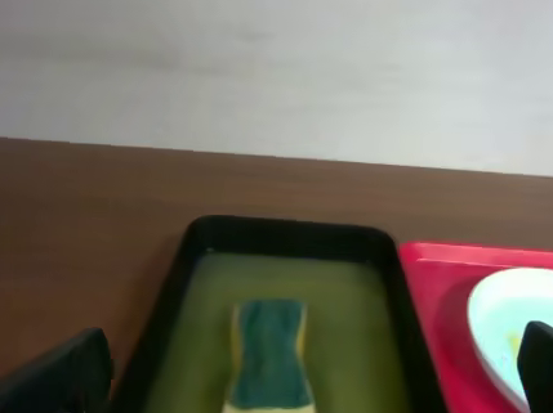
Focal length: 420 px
Relative to the fingertips, the closer of the white plate located at (518, 296) and the green-topped sponge is the green-topped sponge.
Only counting the approach direction, the red tray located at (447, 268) is forward of the fingertip plane by 0.277 meters.
The off-center distance of the red tray from the gripper centerline is 0.131 meters right.
